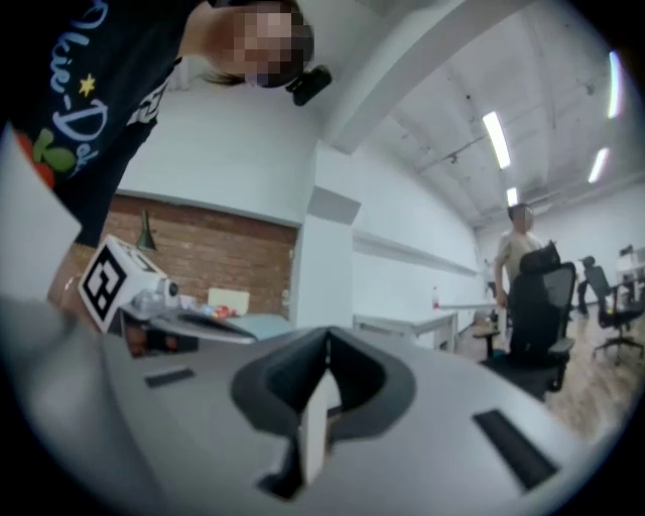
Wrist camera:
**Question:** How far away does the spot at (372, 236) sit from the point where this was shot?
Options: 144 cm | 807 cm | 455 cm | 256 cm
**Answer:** 144 cm

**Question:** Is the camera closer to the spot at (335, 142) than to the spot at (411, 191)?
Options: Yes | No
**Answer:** Yes

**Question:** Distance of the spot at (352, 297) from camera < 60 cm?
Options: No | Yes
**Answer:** No

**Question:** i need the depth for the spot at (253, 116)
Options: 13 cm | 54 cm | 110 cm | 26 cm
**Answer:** 110 cm

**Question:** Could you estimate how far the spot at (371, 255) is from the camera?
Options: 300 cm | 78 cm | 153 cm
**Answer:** 153 cm

